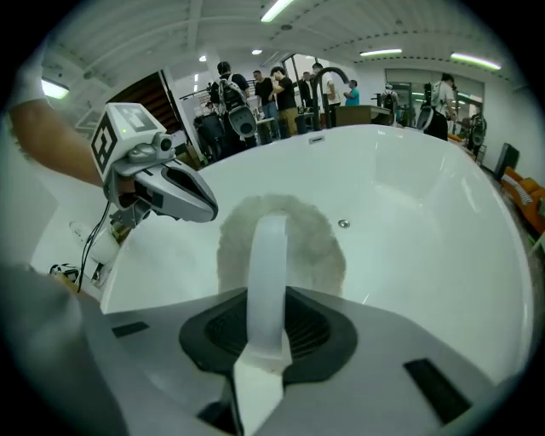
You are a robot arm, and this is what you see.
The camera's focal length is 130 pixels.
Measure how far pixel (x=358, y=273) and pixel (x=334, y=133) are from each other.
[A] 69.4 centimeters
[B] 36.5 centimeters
A
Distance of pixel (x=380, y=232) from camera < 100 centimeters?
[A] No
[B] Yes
B
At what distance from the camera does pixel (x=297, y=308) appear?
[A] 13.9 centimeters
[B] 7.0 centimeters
B
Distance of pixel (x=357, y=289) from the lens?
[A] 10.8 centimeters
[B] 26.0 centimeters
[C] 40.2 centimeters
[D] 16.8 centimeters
C
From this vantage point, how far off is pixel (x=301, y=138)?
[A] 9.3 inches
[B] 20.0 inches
B
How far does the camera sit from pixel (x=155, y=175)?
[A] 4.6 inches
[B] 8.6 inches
A
